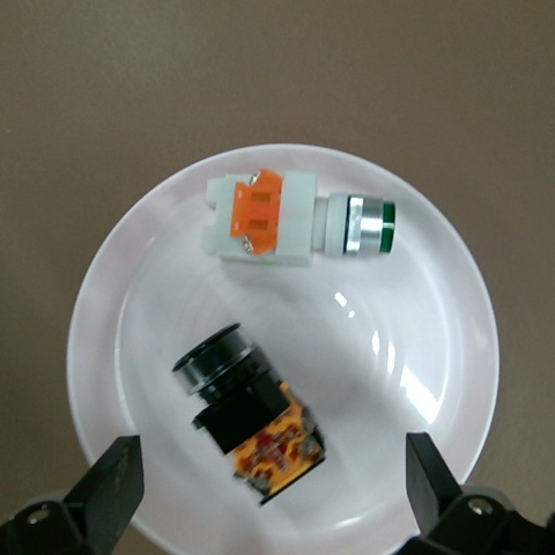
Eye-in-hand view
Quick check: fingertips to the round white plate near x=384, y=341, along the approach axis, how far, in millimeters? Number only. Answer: 42
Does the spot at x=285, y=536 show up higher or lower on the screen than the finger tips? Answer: lower
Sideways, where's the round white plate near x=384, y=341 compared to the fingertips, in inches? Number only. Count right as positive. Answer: 1.9
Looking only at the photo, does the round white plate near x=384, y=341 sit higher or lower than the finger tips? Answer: higher
